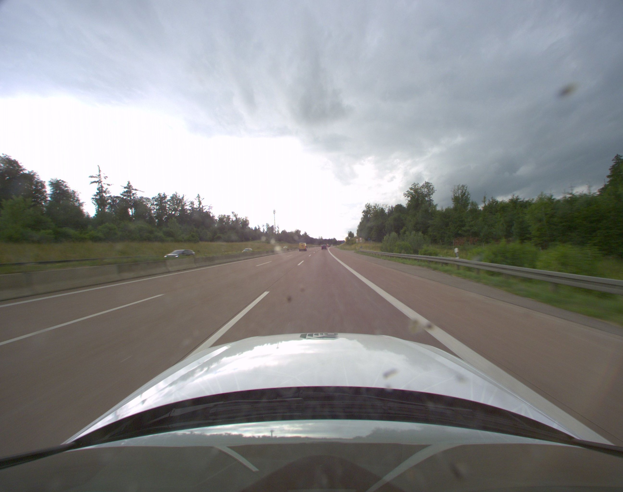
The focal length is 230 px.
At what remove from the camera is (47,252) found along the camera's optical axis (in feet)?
95.2

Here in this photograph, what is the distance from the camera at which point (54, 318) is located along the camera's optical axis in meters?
5.29

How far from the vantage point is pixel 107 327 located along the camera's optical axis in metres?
4.60

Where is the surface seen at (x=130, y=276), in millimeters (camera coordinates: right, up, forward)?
(-9759, -1671, 12304)

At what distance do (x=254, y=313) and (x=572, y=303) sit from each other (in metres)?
7.39

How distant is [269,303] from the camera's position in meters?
6.26

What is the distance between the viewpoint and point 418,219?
224ft

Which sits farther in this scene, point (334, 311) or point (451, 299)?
point (451, 299)

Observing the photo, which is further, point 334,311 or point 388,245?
point 388,245

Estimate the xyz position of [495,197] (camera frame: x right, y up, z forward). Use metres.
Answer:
(49.98, 13.06, 65.04)

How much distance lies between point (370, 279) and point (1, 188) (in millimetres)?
107626

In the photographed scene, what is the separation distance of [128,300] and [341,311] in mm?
6402

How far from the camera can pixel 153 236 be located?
55010mm

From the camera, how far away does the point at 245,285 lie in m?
9.46

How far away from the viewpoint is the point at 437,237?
54645 millimetres

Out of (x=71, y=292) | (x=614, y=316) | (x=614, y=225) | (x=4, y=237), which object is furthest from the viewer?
(x=4, y=237)

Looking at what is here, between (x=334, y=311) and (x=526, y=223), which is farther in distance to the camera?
(x=526, y=223)

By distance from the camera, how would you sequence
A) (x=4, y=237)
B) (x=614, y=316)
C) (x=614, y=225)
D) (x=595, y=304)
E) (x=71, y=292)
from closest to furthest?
(x=614, y=316), (x=595, y=304), (x=71, y=292), (x=614, y=225), (x=4, y=237)

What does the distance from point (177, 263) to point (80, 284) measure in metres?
6.95

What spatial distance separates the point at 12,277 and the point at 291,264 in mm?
15381

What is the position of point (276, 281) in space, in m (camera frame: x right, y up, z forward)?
(-1.76, -1.63, 10.49)

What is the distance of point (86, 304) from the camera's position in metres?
6.53

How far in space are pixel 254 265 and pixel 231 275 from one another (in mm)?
6733
